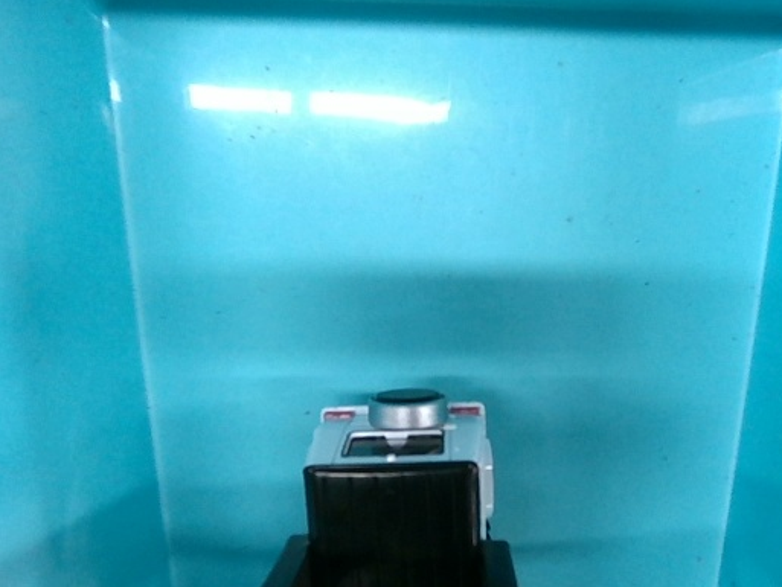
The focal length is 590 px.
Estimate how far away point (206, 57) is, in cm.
17.9
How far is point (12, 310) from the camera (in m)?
0.138
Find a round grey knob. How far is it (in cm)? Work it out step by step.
Pixel: (407, 406)
Endpoints: (369, 409), (445, 409)
Apparent span = 445 − 369 = 76 px
Physical span ≈ 2.1 cm
Distance = focal length × physical span ÷ apparent span = 590 × 2.1 ÷ 76 = 16.3 cm
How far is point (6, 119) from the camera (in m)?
0.136
